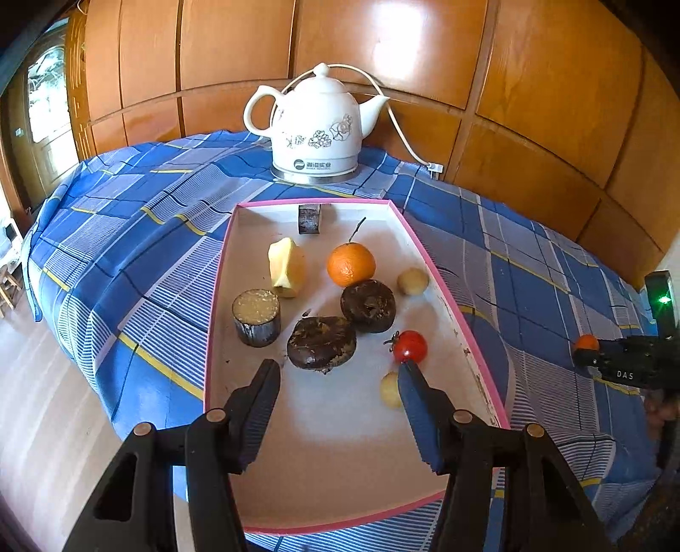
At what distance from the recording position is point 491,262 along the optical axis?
30.7cm

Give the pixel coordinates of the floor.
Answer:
(34, 404)

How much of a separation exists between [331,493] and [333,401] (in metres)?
0.063

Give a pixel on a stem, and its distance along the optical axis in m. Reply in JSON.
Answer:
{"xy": [357, 229], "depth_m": 0.296}

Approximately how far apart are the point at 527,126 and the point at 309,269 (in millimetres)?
514

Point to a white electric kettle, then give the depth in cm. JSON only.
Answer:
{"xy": [319, 128], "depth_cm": 31.4}

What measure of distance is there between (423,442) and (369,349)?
123 millimetres

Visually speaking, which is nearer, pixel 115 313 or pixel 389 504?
pixel 389 504

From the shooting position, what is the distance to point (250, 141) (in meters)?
0.522

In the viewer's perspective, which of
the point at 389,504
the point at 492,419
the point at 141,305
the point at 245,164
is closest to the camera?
the point at 389,504

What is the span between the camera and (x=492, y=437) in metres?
0.065

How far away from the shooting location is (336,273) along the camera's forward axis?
0.218m

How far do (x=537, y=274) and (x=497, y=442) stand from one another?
0.363 meters

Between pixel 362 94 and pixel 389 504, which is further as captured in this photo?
pixel 362 94

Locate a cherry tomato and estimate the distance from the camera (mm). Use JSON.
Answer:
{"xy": [409, 346], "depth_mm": 177}

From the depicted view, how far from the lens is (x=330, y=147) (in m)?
0.337

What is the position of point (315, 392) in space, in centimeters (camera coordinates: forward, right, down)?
(17.0, -1.6, 6.6)

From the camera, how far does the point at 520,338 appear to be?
0.743 feet

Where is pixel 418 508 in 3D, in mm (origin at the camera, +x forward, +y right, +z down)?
(124, 54, 141)

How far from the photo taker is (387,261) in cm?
26.7

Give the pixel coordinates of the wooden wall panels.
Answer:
[531, 85]

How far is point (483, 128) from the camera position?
379 millimetres

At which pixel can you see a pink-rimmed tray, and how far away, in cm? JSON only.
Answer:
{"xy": [347, 439], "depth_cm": 15.0}
